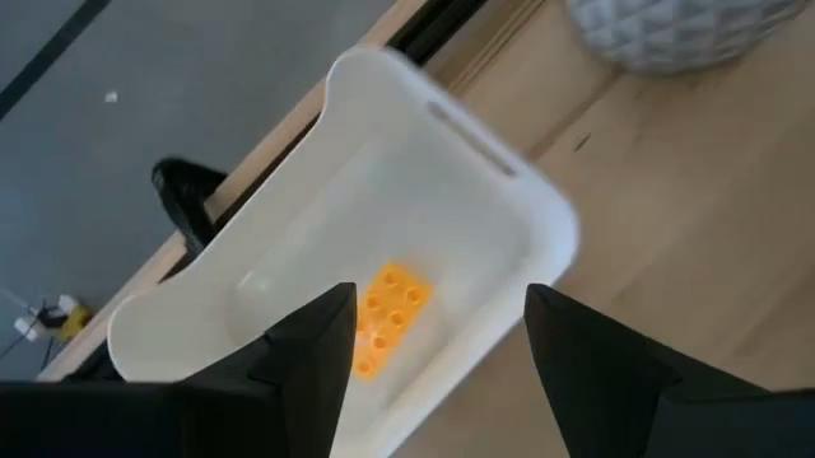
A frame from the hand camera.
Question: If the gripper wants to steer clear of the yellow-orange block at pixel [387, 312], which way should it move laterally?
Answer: right

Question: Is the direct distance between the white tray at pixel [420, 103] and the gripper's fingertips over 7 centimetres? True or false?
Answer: true

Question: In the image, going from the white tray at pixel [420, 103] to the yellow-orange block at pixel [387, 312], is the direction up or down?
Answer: down

